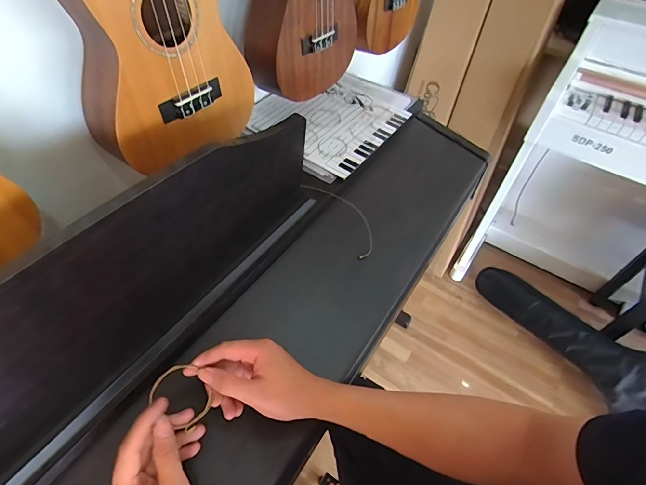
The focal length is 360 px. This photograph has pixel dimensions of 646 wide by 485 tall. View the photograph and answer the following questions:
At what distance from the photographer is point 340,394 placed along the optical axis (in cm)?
38.8

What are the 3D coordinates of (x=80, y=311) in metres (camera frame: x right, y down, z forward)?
(-0.213, 0.060, 0.317)

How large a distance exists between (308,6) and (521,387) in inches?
47.52

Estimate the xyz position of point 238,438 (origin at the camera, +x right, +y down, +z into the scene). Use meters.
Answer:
(-0.096, 0.221, 0.406)

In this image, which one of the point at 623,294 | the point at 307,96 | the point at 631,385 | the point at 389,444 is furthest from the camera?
the point at 623,294

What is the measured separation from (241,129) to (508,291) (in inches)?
42.67

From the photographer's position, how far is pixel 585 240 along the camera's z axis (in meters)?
1.29

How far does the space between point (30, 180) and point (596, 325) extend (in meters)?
1.61

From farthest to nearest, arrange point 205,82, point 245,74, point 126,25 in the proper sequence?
point 245,74
point 205,82
point 126,25

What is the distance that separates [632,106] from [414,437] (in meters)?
1.03

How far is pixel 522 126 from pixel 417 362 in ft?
3.41

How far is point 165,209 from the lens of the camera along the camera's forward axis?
338 millimetres

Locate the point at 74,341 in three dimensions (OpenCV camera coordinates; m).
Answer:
(-0.226, 0.090, 0.328)

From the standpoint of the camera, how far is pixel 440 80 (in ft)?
4.60

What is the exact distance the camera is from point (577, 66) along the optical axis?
3.186 ft

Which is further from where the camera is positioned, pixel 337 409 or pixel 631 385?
pixel 631 385

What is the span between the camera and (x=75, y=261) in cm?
28.8

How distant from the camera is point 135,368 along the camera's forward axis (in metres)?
0.39

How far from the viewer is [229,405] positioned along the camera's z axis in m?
0.38

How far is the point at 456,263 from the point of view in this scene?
4.565ft

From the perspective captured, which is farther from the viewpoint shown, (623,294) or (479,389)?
(623,294)

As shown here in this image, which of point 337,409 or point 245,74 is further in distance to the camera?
point 245,74

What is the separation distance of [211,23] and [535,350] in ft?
4.41
